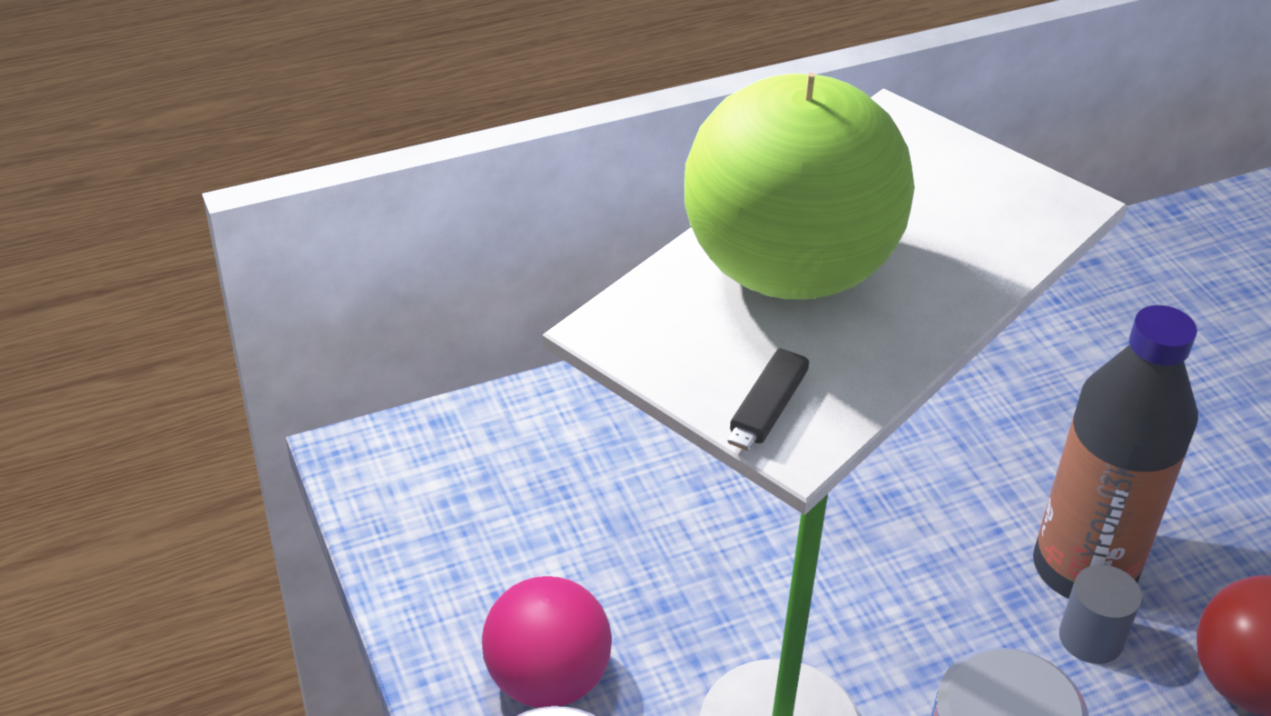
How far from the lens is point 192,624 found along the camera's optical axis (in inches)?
67.83

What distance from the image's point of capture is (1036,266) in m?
0.628

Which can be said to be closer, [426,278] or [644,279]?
[644,279]

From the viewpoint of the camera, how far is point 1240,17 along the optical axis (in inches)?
47.79

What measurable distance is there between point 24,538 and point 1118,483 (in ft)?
4.382

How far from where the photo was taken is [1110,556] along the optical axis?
879 mm

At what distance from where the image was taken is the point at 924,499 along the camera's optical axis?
962 mm

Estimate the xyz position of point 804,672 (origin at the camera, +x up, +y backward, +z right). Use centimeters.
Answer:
(-16.5, -86.1, 8.9)

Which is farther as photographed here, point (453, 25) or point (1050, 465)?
point (453, 25)

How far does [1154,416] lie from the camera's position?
815mm

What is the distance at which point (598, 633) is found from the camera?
82.2 cm

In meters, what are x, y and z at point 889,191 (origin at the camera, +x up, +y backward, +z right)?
(0.058, -0.568, 0.088)

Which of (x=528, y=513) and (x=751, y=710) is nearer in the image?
(x=751, y=710)

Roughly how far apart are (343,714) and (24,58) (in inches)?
60.03

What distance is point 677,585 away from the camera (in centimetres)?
91.1

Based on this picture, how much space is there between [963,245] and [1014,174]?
5.4cm

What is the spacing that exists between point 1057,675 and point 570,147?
47.3cm
